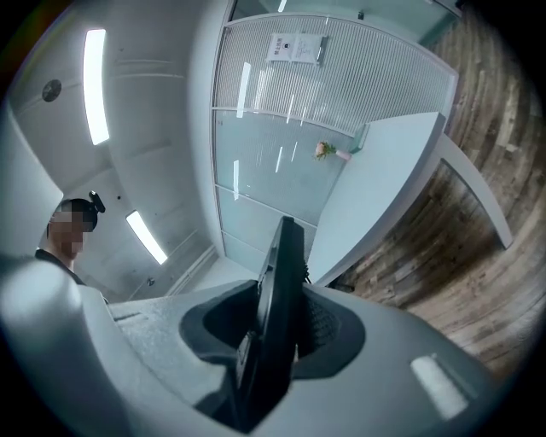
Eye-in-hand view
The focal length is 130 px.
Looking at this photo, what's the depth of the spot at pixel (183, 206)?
9.2 ft, roughly.

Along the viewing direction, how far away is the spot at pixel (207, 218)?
Depth: 8.7 ft.

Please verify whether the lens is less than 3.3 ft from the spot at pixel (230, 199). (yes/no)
no

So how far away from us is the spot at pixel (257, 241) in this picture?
Somewhere near 7.6 ft.

